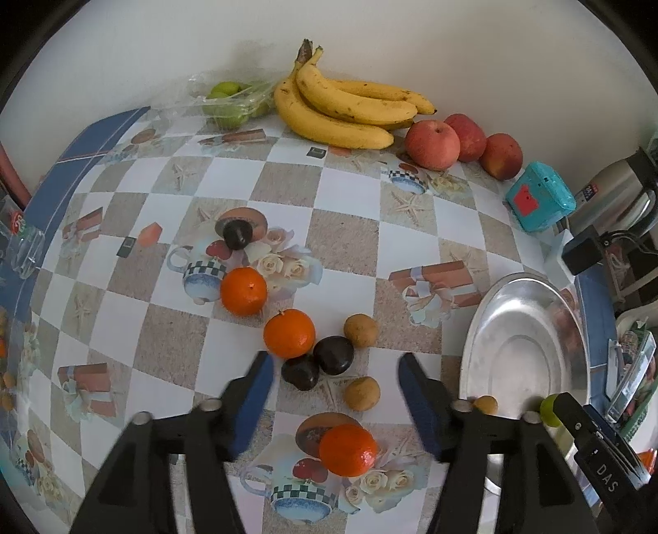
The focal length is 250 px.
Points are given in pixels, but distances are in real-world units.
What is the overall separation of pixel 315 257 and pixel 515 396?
0.251 m

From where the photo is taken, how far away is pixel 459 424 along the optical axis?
65 mm

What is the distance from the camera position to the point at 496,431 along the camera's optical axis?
0.199 feet

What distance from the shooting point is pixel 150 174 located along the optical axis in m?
0.233

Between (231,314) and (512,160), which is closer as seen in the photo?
(231,314)

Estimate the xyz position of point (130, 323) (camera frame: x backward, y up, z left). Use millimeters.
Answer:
(-175, -31, 186)

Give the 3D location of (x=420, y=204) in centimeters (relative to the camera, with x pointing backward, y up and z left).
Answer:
(-26.4, 9.6, -9.9)

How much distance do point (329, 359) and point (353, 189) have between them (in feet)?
0.587

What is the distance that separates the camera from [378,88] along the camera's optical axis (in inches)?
10.12

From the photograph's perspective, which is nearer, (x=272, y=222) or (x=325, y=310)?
(x=325, y=310)

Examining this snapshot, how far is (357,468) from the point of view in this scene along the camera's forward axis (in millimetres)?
136

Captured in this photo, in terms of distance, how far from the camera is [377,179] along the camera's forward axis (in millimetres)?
268

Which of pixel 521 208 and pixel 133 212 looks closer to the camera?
pixel 133 212

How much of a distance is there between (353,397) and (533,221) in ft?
1.108

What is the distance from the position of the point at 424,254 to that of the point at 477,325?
0.090 meters

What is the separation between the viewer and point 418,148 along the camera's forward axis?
0.268m

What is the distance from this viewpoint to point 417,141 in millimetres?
263
